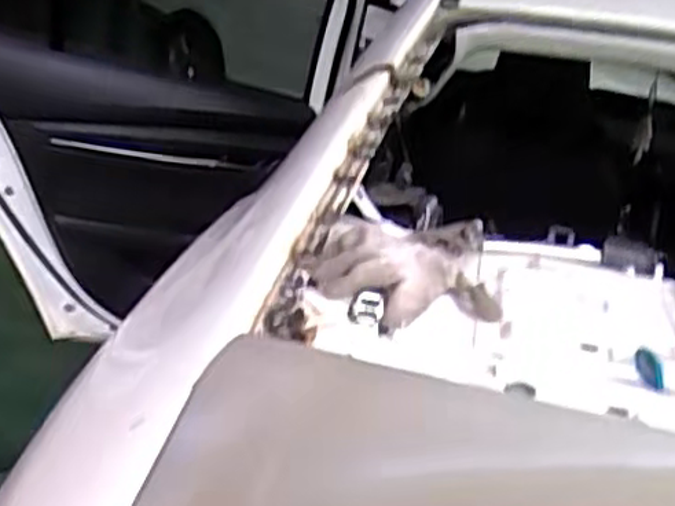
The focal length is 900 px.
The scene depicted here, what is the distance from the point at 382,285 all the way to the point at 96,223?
139.3 cm

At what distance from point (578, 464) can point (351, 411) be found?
0.152 metres

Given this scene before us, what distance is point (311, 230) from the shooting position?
80.3 centimetres

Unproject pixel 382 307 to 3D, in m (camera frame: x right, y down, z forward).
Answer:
(0.038, 0.045, 0.747)

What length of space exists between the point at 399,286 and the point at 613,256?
1.210 feet

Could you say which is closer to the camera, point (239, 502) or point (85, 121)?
point (239, 502)

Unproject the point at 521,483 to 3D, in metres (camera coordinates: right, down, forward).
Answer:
(0.112, 0.140, 0.547)

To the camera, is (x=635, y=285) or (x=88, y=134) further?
(x=88, y=134)

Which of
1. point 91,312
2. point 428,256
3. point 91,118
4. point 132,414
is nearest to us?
point 132,414

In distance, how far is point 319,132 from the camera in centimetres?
98.4

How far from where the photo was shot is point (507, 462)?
565 mm

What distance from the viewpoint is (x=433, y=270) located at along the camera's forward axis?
0.798 metres

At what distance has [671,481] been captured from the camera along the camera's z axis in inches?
21.79

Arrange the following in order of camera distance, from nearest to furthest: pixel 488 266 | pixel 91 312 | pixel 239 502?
pixel 239 502 → pixel 488 266 → pixel 91 312

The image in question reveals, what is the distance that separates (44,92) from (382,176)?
108.4cm

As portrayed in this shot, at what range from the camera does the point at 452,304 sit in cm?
78.9

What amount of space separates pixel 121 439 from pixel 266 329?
0.146m

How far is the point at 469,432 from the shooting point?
0.590m

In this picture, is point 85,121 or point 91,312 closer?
point 85,121

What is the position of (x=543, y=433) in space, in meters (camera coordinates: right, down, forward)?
(0.135, 0.118, 0.587)

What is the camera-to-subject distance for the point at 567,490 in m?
0.544

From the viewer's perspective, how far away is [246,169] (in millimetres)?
2105

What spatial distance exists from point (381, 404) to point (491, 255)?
1.272 feet
